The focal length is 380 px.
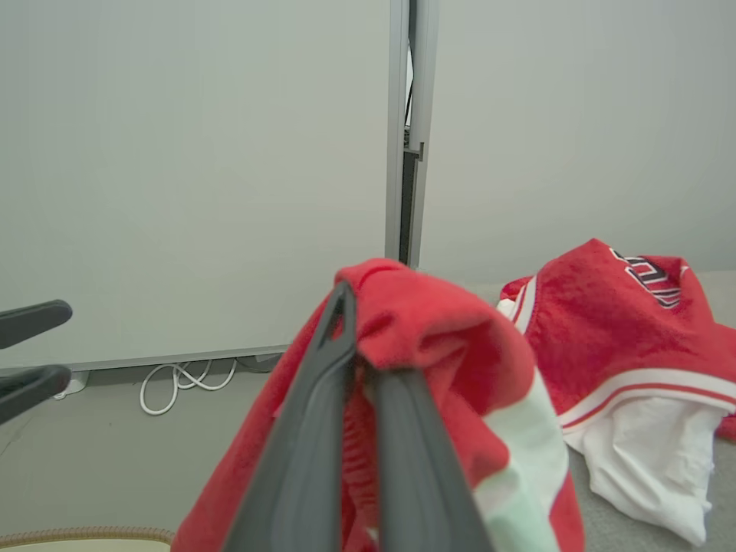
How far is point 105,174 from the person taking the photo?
618mm

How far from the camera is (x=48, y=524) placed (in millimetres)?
545

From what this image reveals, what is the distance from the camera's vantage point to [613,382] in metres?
0.25

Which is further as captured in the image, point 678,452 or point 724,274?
point 724,274

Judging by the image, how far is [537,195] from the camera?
2.461 feet

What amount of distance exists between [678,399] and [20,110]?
2.849 feet

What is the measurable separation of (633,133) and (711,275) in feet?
1.16

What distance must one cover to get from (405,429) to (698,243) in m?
1.12

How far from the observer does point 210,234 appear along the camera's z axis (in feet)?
2.27

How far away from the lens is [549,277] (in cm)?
31.2

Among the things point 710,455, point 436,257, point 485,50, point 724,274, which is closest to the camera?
point 710,455

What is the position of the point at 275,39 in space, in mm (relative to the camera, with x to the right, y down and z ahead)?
(-144, -368, 571)

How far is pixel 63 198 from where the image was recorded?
62.4cm

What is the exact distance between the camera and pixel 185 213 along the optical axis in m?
0.67

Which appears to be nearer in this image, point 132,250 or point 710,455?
point 710,455

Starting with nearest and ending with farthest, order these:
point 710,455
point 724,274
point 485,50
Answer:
point 710,455 → point 724,274 → point 485,50

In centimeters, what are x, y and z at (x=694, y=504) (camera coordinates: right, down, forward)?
(18.5, 13.0, 20.4)

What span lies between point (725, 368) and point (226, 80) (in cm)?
67.8

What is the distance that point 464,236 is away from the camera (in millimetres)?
772

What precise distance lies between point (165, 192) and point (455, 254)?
0.57 m

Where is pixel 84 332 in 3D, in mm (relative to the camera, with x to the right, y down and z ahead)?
(-575, 115, 740)

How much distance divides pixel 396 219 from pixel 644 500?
0.59 metres
